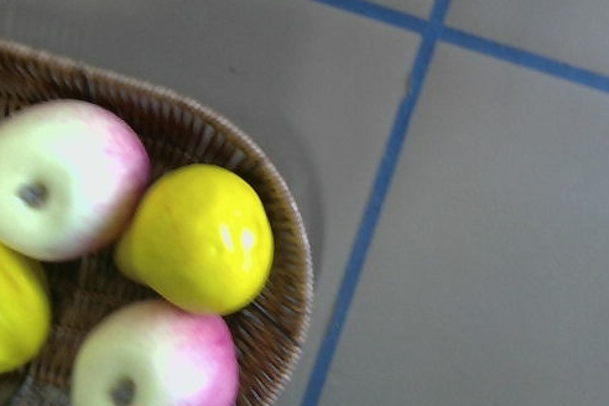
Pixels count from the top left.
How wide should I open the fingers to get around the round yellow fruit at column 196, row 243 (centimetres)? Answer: 7.5 cm
